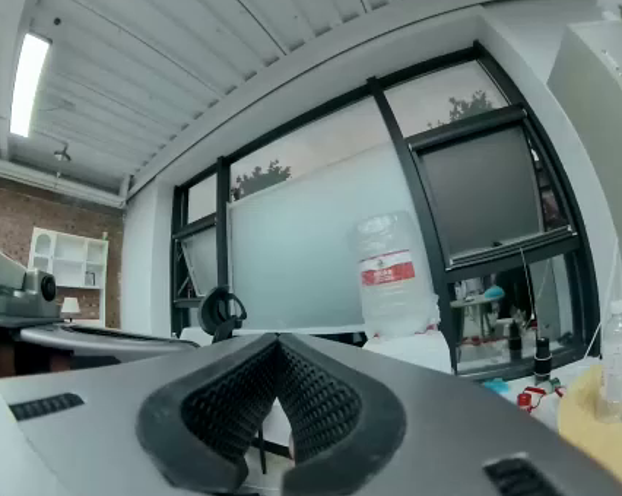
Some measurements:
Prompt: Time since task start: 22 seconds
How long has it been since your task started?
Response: 22 seconds

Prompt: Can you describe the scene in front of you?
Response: I'm looking at a room with a large dark-framed window, a white ribbed ceiling with a bright light, and a brick wall with a white shelf unit on the left. A big clear water bottle with a red and white label stands in front of the window. My gripper's dark, textured fingers are at the bottom of the view.

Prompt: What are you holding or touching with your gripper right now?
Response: I don't see anything held between my gripper's fingers.

Prompt: Who is nearer to the camera, point (124, 172) or the bottle at (392, 279)? Format: JSON
Response: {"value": "bottle at (392, 279)"}

Prompt: Depth of point (346, 317) from the viewer? Use m. Format: JSON
Response: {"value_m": 1.50}

